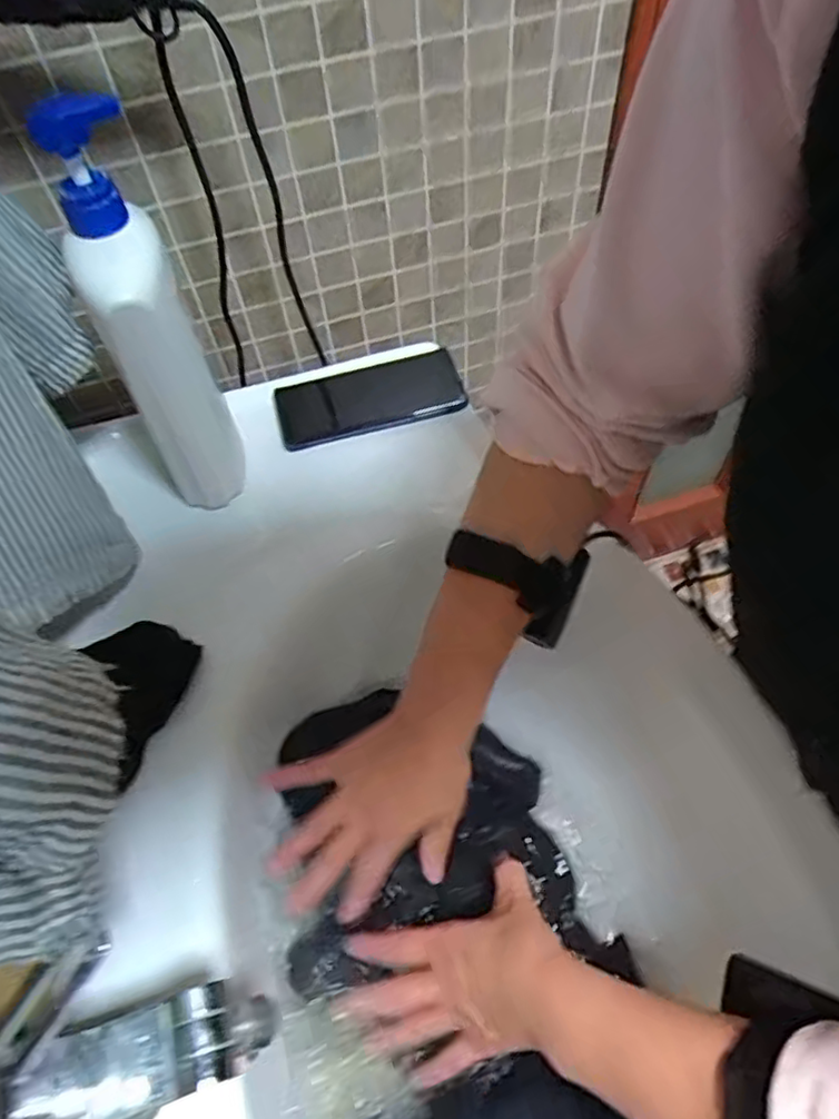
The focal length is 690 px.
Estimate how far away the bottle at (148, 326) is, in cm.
47.8
